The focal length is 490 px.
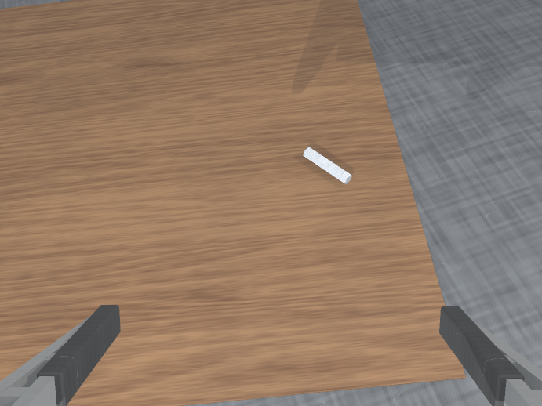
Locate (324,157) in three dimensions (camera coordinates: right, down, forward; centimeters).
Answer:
(4.0, -3.3, 36.0)

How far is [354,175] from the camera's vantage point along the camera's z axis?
1.178 ft

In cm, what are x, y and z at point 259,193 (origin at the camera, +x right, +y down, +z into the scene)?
(-0.9, -0.7, 35.7)

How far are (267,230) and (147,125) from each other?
0.146 meters

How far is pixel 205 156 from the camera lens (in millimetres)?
381

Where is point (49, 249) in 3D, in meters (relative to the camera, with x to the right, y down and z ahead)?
(-0.157, 0.033, 0.346)

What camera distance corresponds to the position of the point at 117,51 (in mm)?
462

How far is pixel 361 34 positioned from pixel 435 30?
0.067 meters

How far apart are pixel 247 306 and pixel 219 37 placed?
272 millimetres

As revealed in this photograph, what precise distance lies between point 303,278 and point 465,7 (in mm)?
317

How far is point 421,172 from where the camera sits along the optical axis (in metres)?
0.357

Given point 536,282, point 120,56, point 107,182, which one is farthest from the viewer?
point 120,56

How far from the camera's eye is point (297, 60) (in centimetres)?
43.4

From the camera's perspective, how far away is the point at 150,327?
12.11 inches

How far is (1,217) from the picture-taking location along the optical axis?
0.365m

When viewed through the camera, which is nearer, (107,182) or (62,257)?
(62,257)

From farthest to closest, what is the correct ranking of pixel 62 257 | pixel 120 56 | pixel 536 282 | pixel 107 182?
pixel 120 56, pixel 107 182, pixel 62 257, pixel 536 282

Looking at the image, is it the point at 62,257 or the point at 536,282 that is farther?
the point at 62,257

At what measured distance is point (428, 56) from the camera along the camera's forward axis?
425 mm

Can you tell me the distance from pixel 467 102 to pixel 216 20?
0.814ft

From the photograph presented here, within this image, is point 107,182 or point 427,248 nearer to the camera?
point 427,248

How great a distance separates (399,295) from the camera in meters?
0.305

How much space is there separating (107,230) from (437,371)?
0.237 meters
